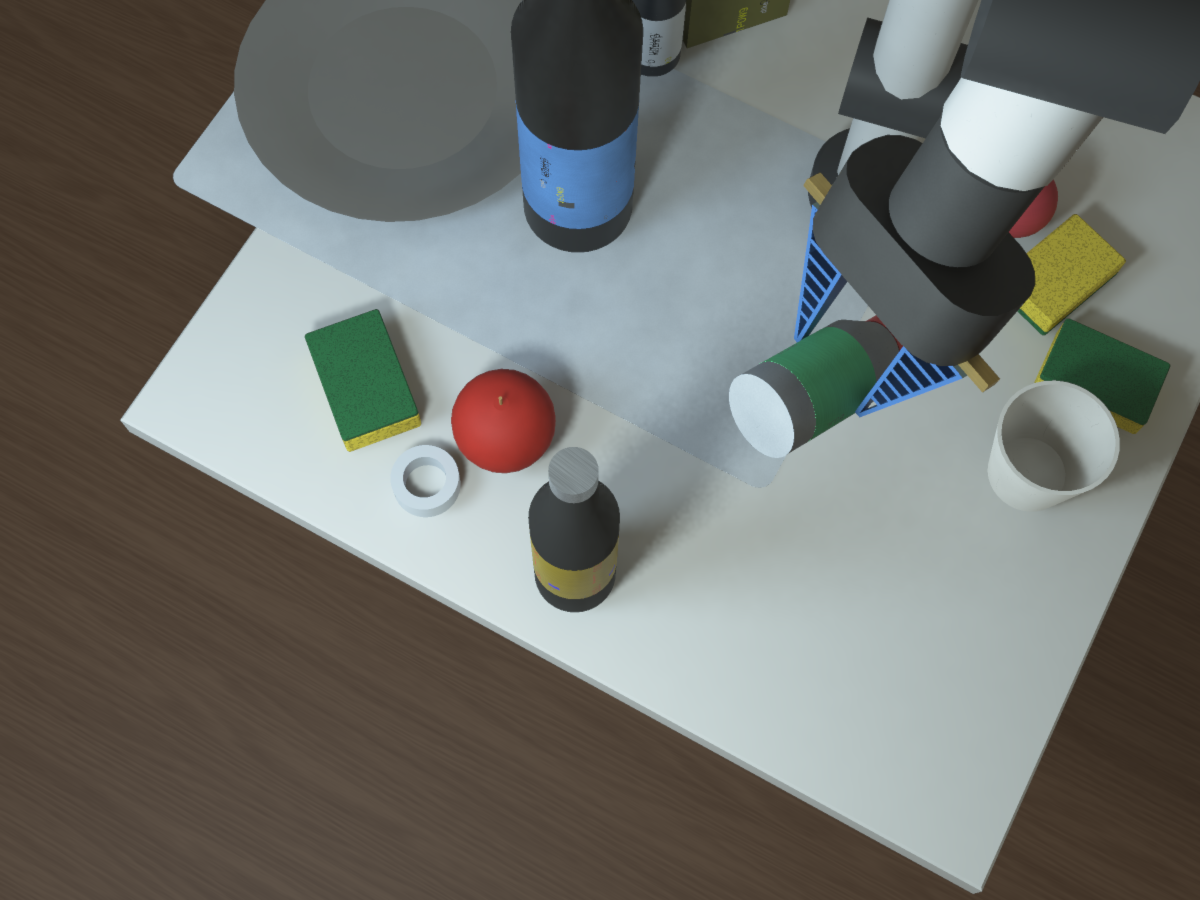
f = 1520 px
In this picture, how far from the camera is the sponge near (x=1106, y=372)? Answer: Looks like 1153 millimetres.
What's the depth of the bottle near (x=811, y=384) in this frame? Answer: The bottle near (x=811, y=384) sits about 733 millimetres away.
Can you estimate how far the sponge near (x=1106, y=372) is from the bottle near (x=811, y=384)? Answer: Close to 507 millimetres.
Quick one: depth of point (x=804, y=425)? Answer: Depth: 731 millimetres.
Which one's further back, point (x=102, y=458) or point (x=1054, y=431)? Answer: It's point (x=102, y=458).
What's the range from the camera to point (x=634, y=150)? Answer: Roughly 1123 millimetres from the viewpoint.
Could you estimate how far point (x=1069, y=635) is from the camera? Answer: About 1110 millimetres from the camera.
